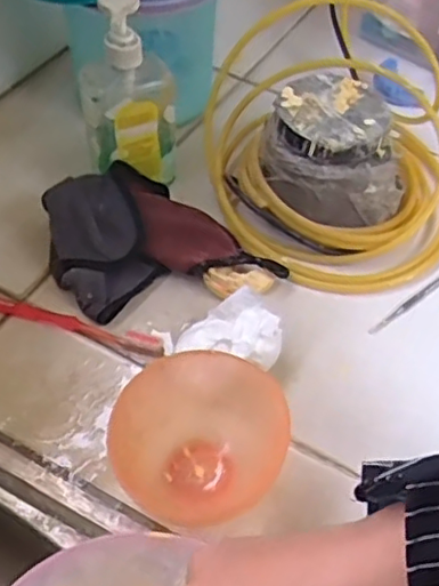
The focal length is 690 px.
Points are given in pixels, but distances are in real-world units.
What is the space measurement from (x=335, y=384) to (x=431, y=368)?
91 millimetres

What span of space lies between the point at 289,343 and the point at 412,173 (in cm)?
24.5

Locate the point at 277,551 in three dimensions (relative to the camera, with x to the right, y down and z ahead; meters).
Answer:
(0.026, 0.114, 0.300)

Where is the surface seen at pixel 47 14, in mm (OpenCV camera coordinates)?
(-182, -295, 750)

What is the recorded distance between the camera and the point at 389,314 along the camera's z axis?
0.61m

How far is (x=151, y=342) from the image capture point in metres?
0.57

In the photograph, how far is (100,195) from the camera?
0.62m

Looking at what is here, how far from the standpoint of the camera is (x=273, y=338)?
0.56 m

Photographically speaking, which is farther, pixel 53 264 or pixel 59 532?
pixel 53 264

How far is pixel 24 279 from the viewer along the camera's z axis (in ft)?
2.07

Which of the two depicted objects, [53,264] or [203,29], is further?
[203,29]

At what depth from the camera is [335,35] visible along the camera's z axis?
2.714ft

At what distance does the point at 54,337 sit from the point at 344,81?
355 millimetres

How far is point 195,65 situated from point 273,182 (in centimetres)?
20.8

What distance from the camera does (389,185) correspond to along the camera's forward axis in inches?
25.01

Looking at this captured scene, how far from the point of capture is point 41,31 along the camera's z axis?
2.482 feet

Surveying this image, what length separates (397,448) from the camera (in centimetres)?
53.9

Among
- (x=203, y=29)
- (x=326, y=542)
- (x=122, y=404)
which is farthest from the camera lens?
(x=203, y=29)

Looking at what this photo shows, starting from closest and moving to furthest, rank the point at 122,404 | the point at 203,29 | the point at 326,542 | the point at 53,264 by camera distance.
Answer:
the point at 326,542 < the point at 122,404 < the point at 53,264 < the point at 203,29

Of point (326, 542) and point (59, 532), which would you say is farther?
point (59, 532)

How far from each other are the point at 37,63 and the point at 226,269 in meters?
0.34

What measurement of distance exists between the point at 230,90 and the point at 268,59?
0.246 feet

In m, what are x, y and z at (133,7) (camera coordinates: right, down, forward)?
(-0.068, -0.229, 0.563)
